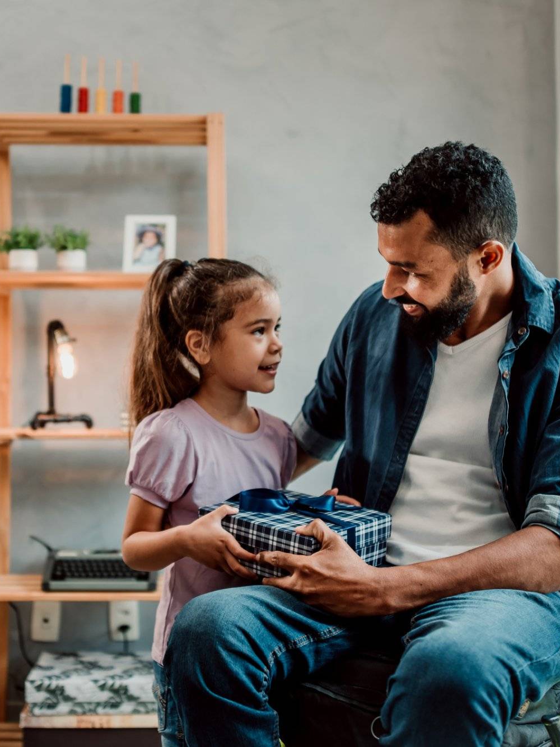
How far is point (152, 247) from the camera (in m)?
2.27
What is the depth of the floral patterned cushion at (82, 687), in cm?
215.0
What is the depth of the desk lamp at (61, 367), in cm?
233.0
